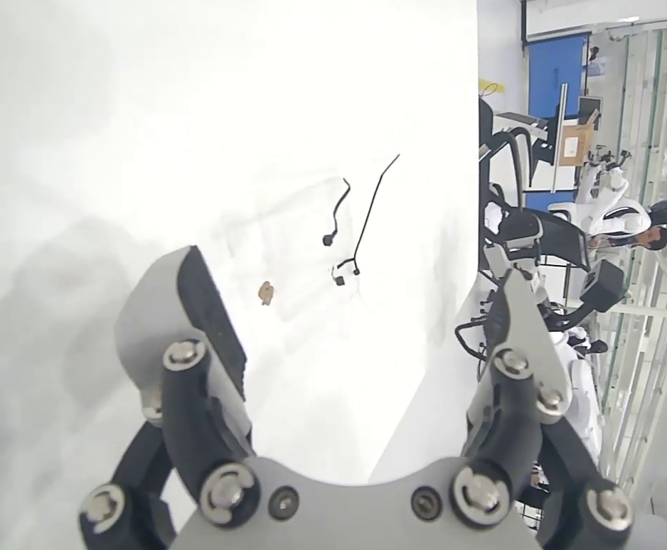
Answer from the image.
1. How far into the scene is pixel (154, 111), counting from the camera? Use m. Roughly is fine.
0.14 metres
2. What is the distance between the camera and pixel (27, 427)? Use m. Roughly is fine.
0.11 metres
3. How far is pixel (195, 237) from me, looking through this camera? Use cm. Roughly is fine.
16 centimetres
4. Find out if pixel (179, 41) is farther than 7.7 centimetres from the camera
yes
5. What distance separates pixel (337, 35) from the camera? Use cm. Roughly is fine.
23 centimetres
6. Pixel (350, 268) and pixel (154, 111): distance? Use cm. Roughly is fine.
17 centimetres
